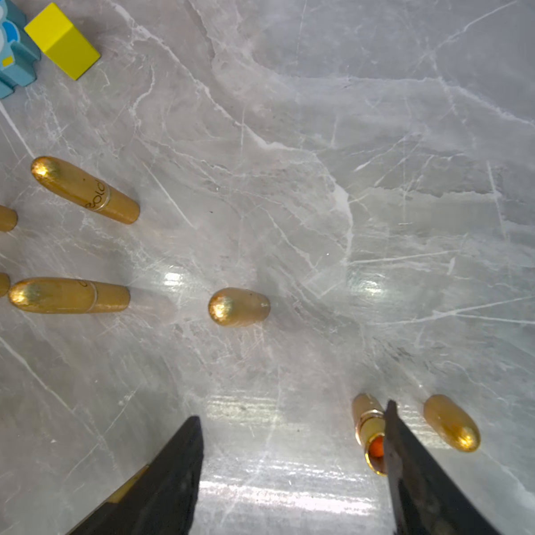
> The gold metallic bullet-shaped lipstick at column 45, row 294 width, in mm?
19 mm, roughly.
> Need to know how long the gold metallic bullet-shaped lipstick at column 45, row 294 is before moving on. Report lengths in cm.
I make the gold metallic bullet-shaped lipstick at column 45, row 294 about 6.9 cm.
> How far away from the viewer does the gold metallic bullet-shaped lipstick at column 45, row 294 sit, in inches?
It's 6.1 in away.
